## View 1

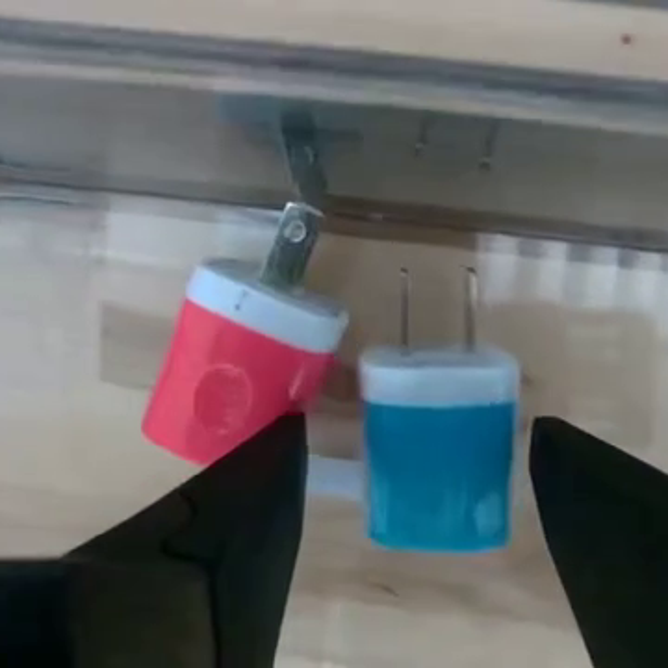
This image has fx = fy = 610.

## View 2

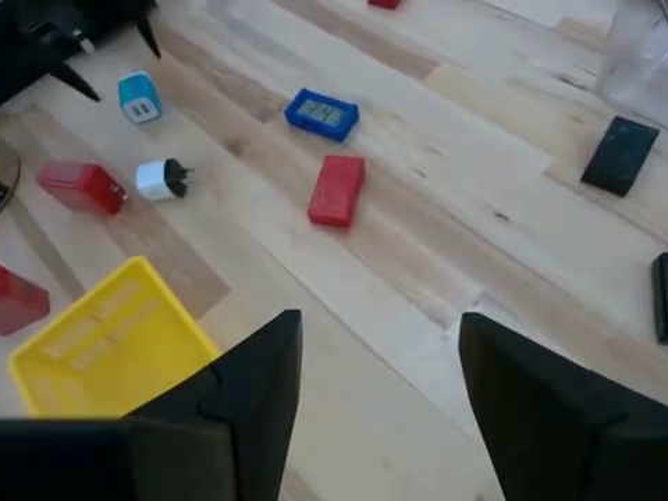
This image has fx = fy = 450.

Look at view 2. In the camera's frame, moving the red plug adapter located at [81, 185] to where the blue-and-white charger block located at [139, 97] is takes 23 millimeters to the right, 98 millimeters up and 62 millimeters forward.
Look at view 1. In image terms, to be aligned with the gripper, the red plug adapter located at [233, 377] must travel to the right.
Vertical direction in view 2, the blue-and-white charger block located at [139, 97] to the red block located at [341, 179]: down.
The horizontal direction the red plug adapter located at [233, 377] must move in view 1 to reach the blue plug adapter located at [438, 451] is right.
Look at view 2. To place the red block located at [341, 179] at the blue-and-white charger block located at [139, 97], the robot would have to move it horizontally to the left in the image.
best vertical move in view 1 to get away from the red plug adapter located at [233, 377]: down
